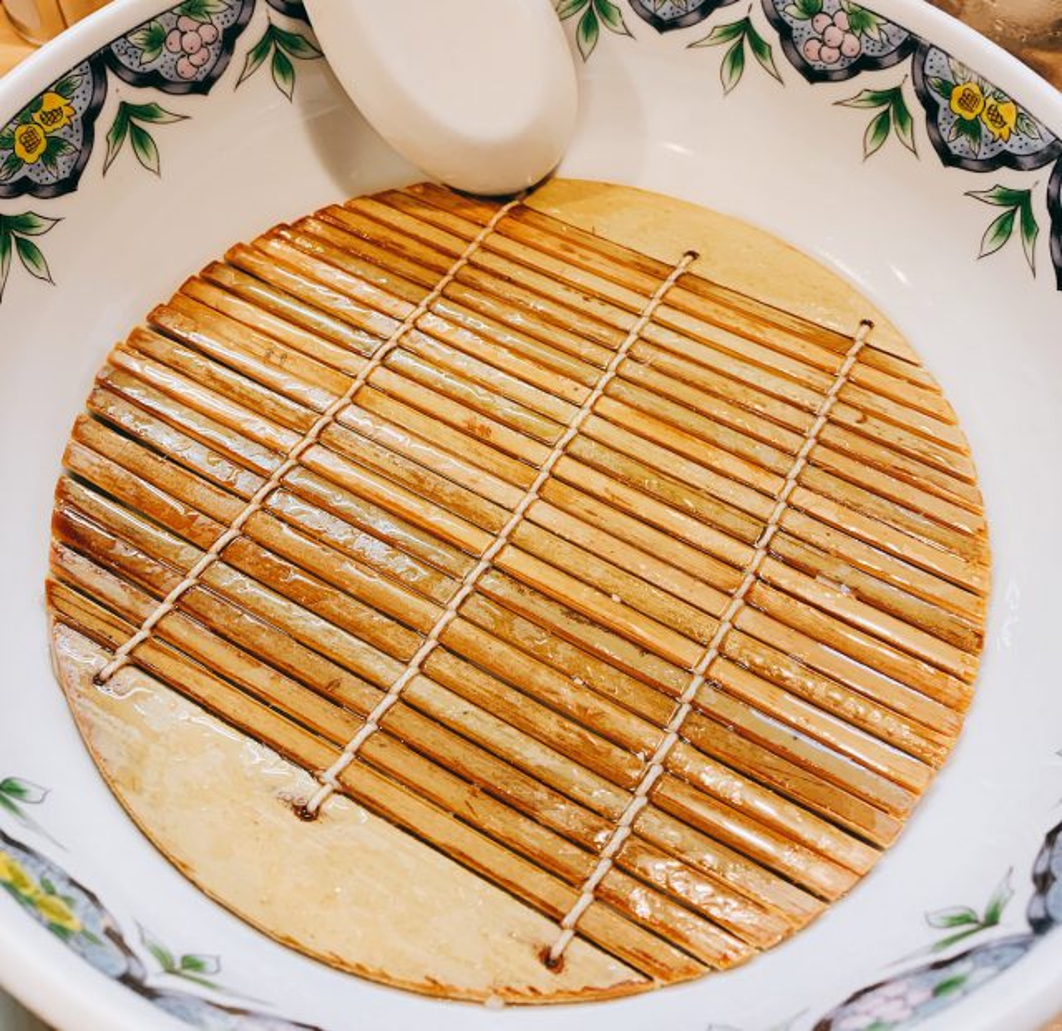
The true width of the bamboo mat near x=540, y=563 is 16 cm.
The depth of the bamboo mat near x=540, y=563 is 26 cm.
